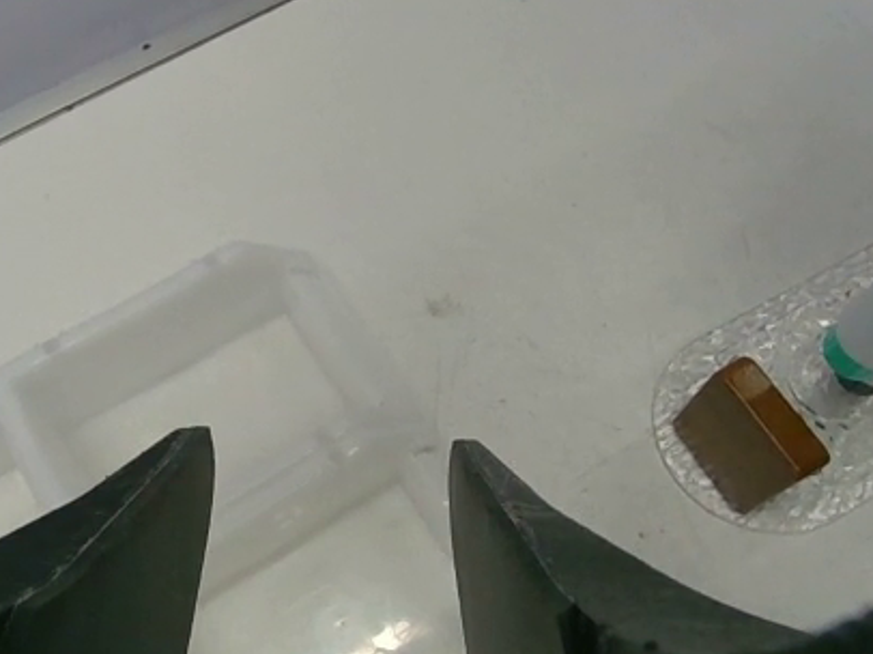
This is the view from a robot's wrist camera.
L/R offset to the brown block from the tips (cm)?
right 18.6 cm

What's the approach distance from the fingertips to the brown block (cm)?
13.5 cm

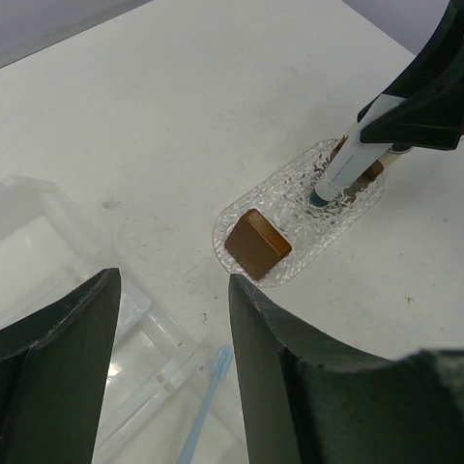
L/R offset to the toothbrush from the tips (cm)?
right 3.7 cm

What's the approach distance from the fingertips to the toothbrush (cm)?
4.9 cm

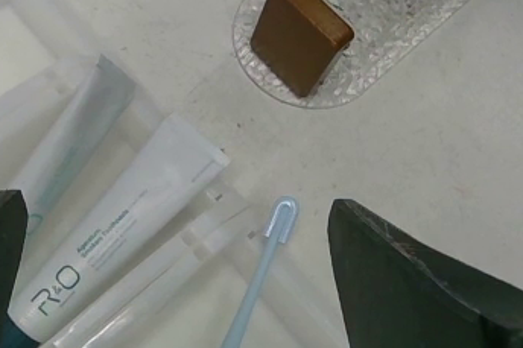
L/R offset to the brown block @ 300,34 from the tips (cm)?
right 7.0 cm

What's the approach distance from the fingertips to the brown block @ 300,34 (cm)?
21.8 cm

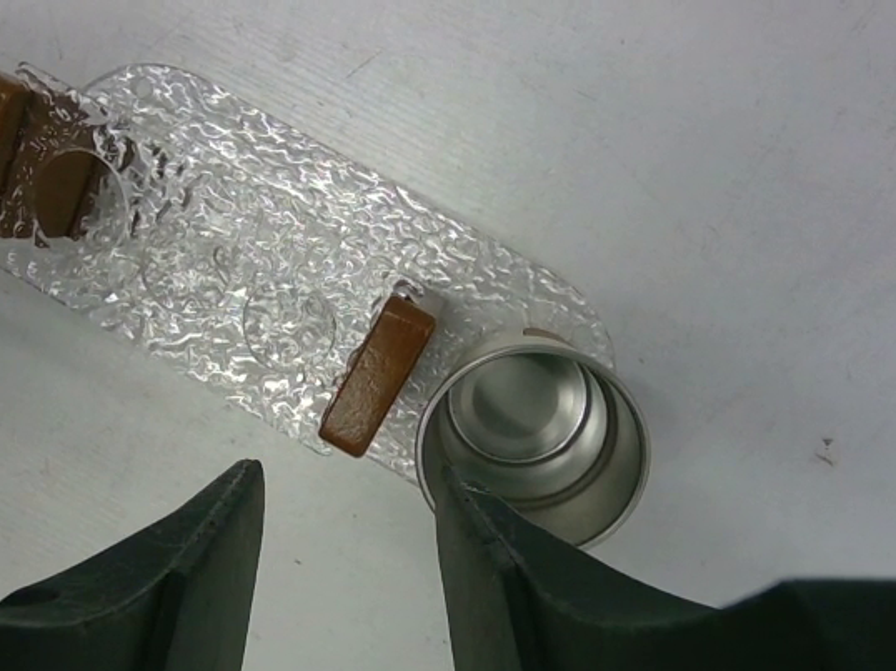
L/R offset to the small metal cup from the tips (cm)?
right 8.4 cm

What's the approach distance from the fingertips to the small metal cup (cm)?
10.4 cm

